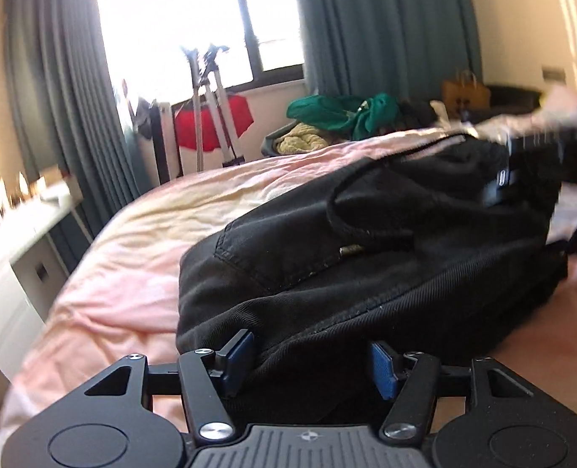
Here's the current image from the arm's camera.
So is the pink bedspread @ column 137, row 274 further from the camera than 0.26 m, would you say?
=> Yes.
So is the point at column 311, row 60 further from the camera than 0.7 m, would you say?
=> Yes.
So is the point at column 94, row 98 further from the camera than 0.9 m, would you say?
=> Yes.
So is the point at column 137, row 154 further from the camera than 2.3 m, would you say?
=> No.
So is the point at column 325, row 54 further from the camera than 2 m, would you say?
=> No.
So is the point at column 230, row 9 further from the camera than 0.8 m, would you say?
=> Yes.
